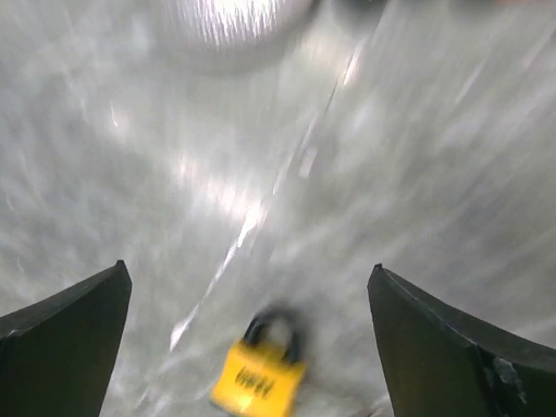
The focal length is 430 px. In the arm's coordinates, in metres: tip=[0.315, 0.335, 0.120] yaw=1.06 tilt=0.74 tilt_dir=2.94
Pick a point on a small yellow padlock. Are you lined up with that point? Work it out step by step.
Small yellow padlock: at (256, 389)
Spot straight below the gripper: (303, 224)
Offset right in the image ≈ -0.019 m
Offset up in the image ≈ -0.092 m
Image right, in the arm's axes = (cos(yaw), sin(yaw)) = (cos(1.06), sin(1.06)) = (0.489, 0.872)
Image up, in the arm's axes = (-sin(yaw), cos(yaw)) = (-0.872, 0.489)
Move = offset right * image right + offset up * image up = -0.019 * (0.489, 0.872) + (-0.092) * (-0.872, 0.489) = (0.071, -0.062) m
Goal = tip + move = (0.315, 0.335) + (0.071, -0.062) = (0.386, 0.273) m
Length of the move = sqrt(0.071^2 + (-0.062)^2) = 0.094 m
Lined up (within 0.02 m)? 0.094 >= 0.02, so no
